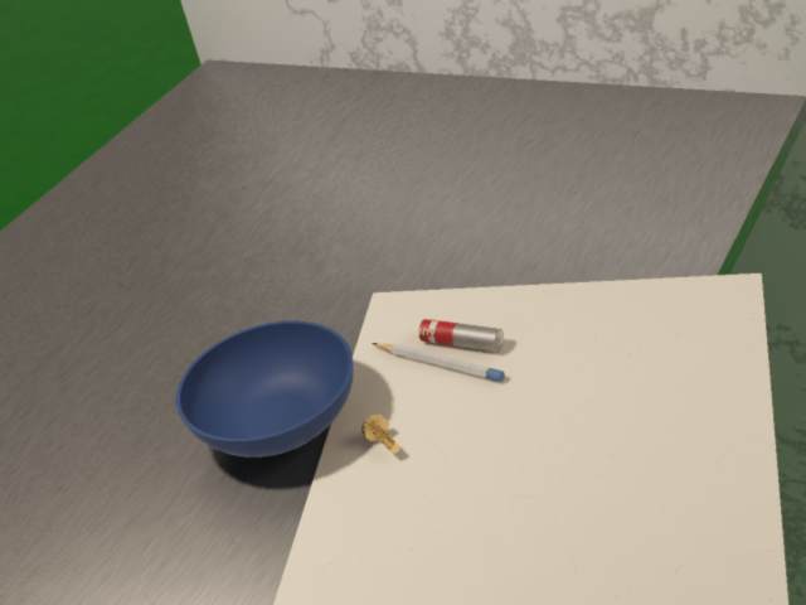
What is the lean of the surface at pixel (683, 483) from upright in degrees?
Roughly 90 degrees
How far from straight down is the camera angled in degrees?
Roughly 54 degrees
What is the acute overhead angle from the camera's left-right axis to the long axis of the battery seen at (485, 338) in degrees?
Roughly 26 degrees
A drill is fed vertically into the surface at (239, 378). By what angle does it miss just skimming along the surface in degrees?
Roughly 45 degrees
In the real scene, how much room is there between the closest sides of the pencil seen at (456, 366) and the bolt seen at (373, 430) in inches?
Roughly 3 inches
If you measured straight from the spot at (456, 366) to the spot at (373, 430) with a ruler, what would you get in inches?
Roughly 3 inches
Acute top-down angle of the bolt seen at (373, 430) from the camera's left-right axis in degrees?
Roughly 59 degrees
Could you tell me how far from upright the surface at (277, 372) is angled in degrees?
Roughly 51 degrees
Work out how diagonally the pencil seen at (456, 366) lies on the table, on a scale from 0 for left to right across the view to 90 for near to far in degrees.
Roughly 33 degrees
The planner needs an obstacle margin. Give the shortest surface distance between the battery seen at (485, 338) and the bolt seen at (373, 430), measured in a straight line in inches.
Roughly 4 inches
